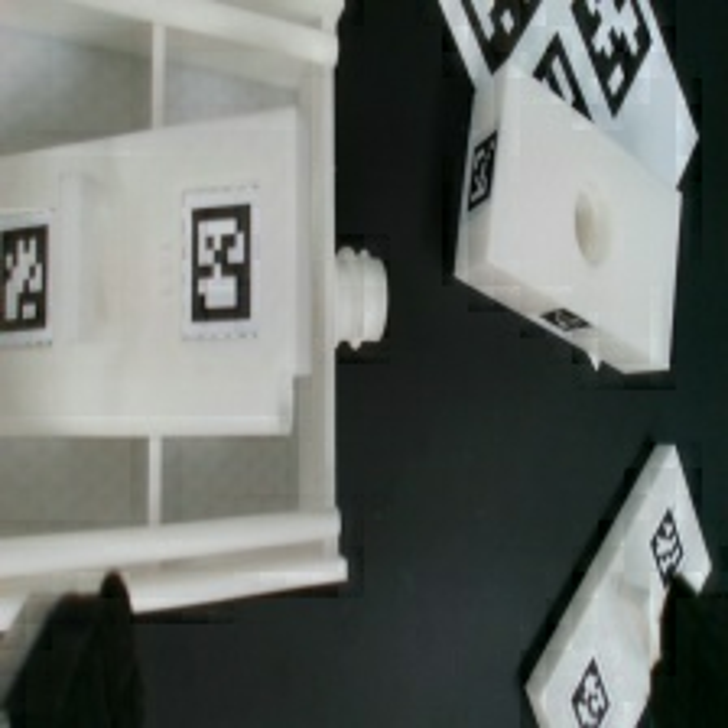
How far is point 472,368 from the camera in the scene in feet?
0.899

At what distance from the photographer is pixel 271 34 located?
0.188 metres

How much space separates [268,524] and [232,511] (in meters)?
0.052

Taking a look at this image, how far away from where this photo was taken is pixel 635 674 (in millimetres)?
294

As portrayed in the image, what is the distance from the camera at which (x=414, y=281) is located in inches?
10.32

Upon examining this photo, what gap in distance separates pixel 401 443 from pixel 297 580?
92mm

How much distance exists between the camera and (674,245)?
28.9 centimetres

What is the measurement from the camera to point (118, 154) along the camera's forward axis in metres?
0.164

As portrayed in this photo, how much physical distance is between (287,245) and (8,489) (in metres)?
0.128

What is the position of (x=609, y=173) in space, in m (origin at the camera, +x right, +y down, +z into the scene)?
(0.128, -0.055, 0.274)

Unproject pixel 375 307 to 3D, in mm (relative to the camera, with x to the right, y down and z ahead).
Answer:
(3, -12, 210)

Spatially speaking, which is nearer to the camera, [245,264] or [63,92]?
[245,264]

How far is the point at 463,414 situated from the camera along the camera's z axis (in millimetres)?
270

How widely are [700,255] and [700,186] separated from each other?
0.026 metres

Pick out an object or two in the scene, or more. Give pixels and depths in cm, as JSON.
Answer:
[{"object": "tagged white panel", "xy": [628, 596], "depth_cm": 28.5}, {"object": "short white peg", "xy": [362, 300], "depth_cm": 20.8}]

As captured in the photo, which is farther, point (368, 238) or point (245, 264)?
point (368, 238)

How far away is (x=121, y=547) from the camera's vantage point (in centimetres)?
15.8

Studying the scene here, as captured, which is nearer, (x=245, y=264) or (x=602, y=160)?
(x=245, y=264)
